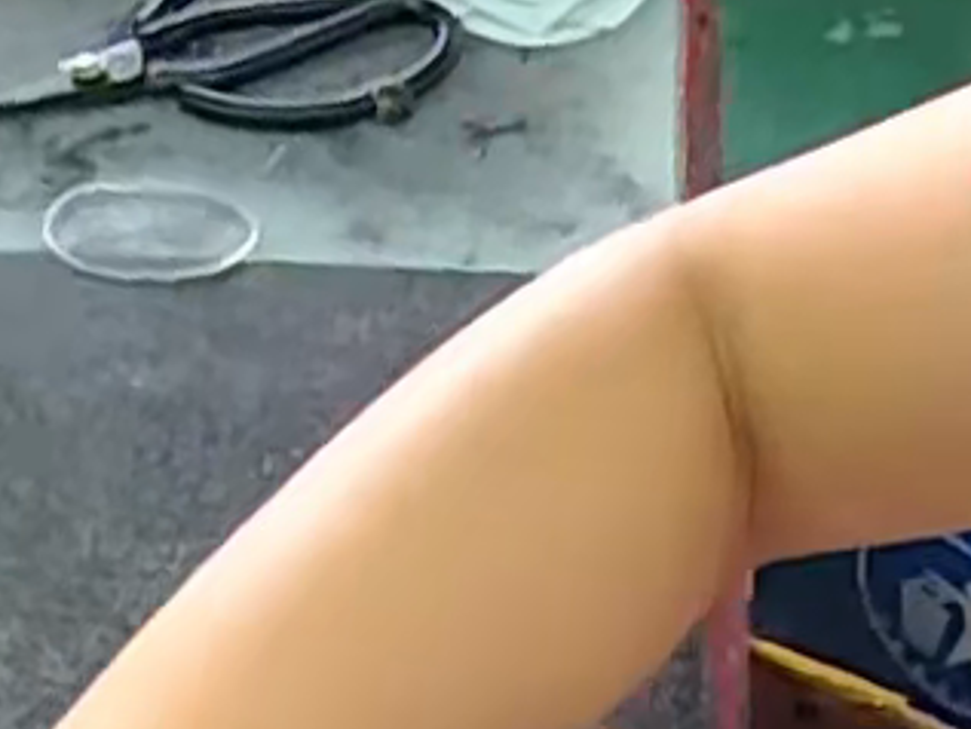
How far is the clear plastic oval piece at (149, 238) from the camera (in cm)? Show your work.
Edges: (39, 232), (261, 232)
Physical size ~ 6.7 cm
Apparent size = 261 - 39 = 222 px
Focal length ~ 1770 px
Distance from the camera = focal length * physical size / apparent size = 1770 * 6.7 / 222 = 53.4 cm
